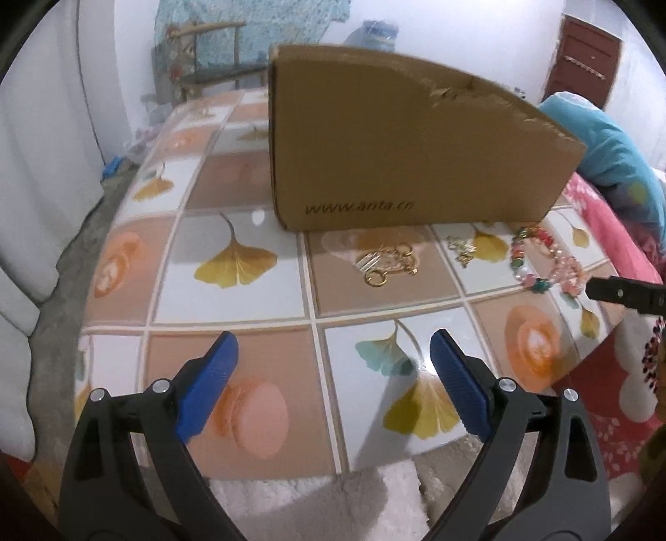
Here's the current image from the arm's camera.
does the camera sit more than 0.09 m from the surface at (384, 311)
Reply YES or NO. YES.
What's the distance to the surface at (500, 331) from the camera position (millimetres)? Approximately 141 mm.
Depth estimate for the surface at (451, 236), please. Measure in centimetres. 19.2 cm or so.
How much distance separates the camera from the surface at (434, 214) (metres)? About 0.187 m from the camera.
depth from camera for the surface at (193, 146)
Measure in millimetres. 249 mm or so.
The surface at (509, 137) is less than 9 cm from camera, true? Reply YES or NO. NO.
